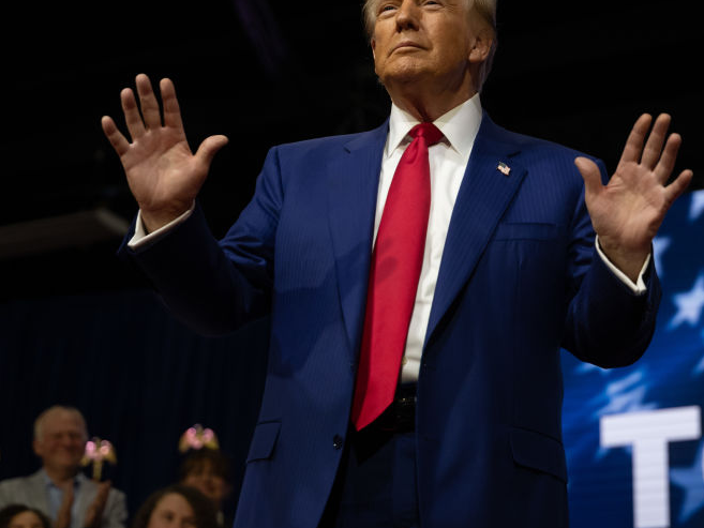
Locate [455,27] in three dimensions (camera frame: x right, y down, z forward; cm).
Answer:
(14, -33, 175)

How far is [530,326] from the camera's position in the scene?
59.2 inches

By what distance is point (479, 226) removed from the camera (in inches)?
60.5

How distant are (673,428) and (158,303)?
11.0 feet

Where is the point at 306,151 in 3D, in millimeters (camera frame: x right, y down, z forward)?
(-63, -158, 1764)

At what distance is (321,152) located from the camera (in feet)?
5.69

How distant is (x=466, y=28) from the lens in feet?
5.81

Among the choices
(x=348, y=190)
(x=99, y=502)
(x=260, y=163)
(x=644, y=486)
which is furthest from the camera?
(x=260, y=163)

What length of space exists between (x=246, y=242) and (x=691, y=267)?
107 inches

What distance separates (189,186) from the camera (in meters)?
1.48

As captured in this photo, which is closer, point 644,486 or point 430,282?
point 430,282

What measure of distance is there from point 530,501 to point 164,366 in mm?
5244

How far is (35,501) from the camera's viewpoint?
4.64 metres

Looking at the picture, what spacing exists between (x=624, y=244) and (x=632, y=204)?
0.06m

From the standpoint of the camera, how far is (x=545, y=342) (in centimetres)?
152

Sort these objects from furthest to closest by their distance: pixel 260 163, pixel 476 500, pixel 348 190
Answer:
pixel 260 163, pixel 348 190, pixel 476 500

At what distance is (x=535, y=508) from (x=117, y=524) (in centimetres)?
350

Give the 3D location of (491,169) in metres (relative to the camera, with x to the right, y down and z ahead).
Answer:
(0.18, -0.12, 1.62)

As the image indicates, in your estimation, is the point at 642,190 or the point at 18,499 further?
the point at 18,499

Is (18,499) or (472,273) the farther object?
(18,499)

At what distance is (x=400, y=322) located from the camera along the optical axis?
1.48m

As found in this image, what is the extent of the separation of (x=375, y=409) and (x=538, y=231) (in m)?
0.32

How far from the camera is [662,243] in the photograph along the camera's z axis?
419 cm
